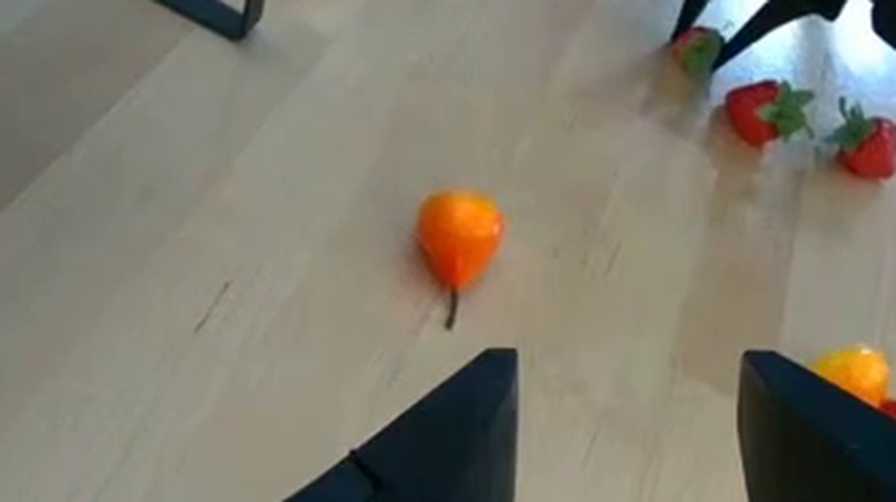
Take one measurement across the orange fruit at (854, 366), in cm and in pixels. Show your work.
True span ≈ 2.8 cm
Edges: (829, 352), (890, 387)
Apparent span = sqrt((890 - 829)^2 + (387 - 352)^2) = 70 px
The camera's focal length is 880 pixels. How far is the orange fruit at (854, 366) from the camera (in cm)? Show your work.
Distance from the camera = focal length * true span / apparent span = 880 * 2.8 / 70 = 35.2 cm
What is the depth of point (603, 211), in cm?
38.9
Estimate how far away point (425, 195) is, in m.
0.355
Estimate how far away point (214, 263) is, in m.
0.303
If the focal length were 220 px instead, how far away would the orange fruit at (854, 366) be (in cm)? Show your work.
Distance from the camera = focal length * true span / apparent span = 220 * 2.8 / 70 = 8.8 cm
